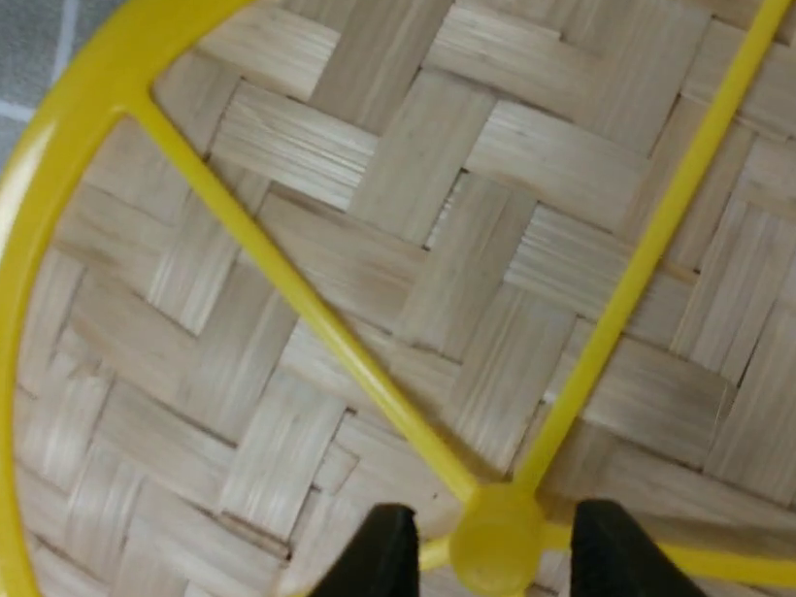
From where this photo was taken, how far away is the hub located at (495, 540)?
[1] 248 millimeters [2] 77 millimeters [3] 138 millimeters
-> 3
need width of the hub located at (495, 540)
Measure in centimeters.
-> 1.4 centimeters
